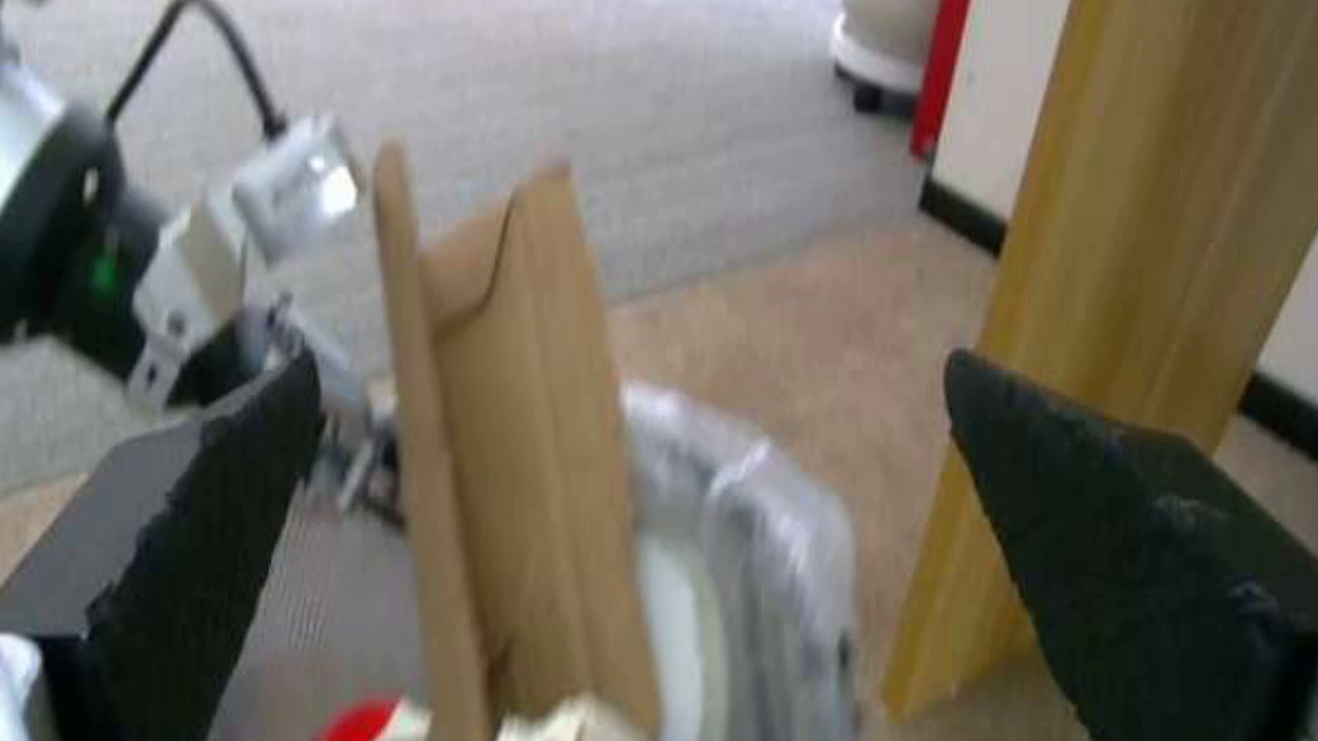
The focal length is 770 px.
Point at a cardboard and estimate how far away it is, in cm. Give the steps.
Position in the image: (509, 384)
Opposite edges: (403, 456), (621, 427)
Apparent size = sqrt((621 - 403)^2 + (456 - 427)^2) = 220 px
Physical size ≈ 7.0 cm
Distance from the camera = focal length * physical size / apparent size = 770 * 7.0 / 220 = 24.5 cm
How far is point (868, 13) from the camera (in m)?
1.589
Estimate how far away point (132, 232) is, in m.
0.236
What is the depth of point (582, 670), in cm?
24.6
